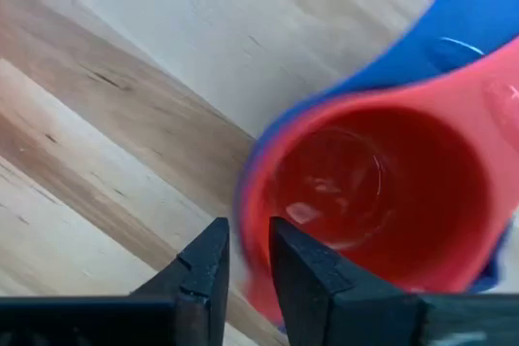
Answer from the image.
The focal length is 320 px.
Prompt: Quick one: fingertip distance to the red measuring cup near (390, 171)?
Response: That's about 71 millimeters.

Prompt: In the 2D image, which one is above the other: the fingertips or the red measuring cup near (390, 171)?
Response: The red measuring cup near (390, 171) appears above the fingertips in the 2D image.

